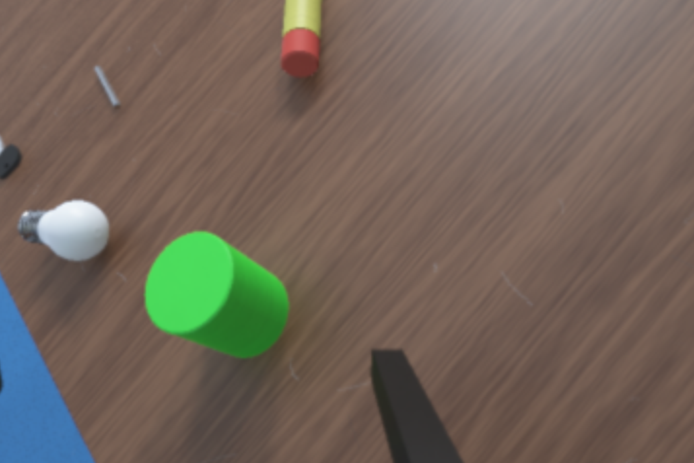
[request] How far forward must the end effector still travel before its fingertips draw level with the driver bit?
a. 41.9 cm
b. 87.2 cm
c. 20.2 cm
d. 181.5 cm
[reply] c. 20.2 cm
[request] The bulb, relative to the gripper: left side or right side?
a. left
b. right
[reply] a. left
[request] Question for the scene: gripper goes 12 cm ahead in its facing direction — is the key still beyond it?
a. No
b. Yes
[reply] b. Yes
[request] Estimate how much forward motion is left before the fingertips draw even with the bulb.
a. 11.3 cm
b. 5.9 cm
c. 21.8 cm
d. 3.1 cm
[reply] a. 11.3 cm
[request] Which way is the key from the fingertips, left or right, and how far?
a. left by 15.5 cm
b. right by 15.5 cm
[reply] a. left by 15.5 cm
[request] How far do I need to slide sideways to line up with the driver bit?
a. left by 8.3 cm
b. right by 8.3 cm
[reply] a. left by 8.3 cm
